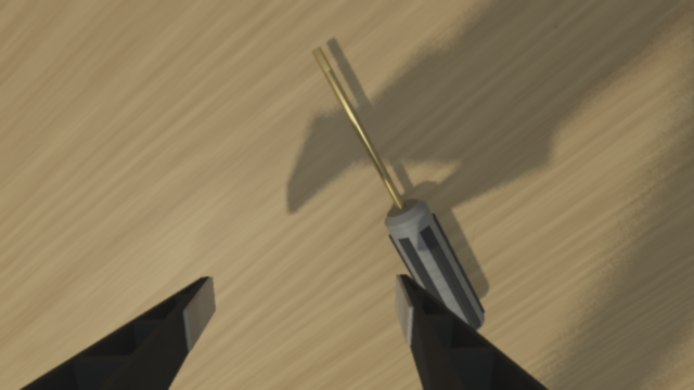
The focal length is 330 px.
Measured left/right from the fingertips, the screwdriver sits 4.7 centimetres right.
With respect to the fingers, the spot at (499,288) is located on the right.
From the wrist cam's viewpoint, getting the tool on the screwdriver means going up.
